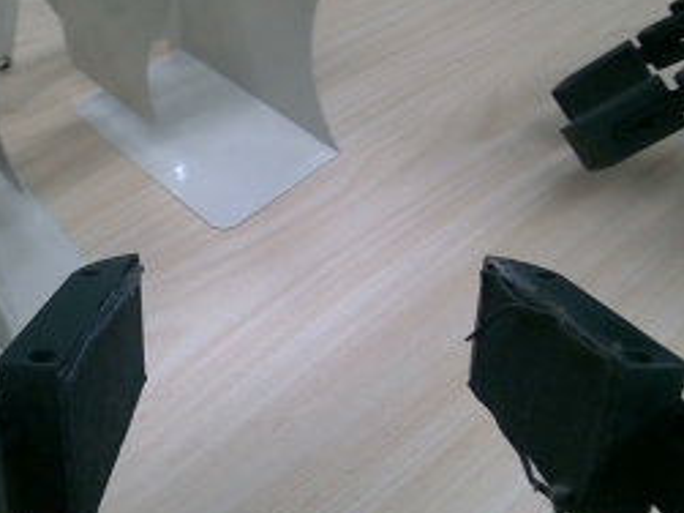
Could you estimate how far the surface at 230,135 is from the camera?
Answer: It's roughly 32.5 cm from the lens.
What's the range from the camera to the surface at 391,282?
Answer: Maybe 27.3 cm.
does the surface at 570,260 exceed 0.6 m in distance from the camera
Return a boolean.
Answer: False
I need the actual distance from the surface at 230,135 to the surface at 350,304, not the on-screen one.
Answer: About 12.6 cm, straight-line.
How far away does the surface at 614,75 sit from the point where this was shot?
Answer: 30.7 cm or so.
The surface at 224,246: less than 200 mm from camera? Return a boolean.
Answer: False
